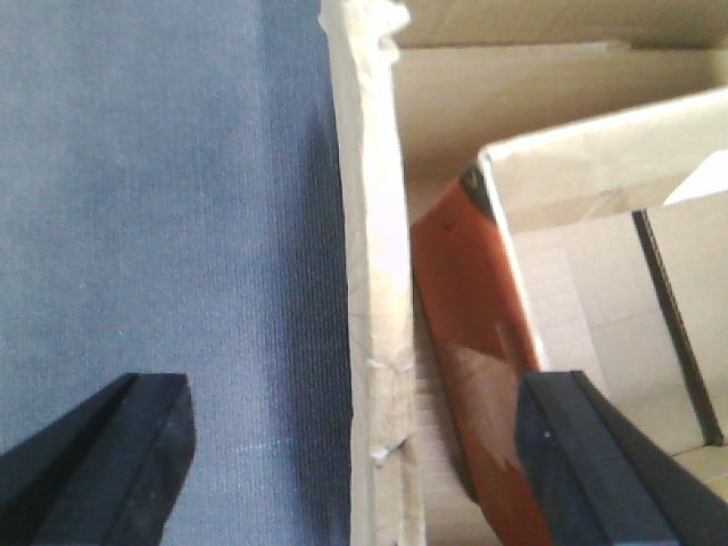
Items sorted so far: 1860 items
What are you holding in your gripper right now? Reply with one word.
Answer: Nothing
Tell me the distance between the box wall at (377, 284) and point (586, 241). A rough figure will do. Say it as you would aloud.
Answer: nine inches
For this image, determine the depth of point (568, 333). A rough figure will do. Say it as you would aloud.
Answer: twelve inches
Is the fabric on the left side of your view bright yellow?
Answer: No, the fabric on the left is dark blue.
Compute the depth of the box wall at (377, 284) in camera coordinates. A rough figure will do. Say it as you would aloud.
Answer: five inches
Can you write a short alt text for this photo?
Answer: A close view from above of an open box beside dark blue fabric, with the dark gripper fingertips at the lower edges.
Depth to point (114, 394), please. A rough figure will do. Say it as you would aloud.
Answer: four inches
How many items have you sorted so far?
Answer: 1860 items
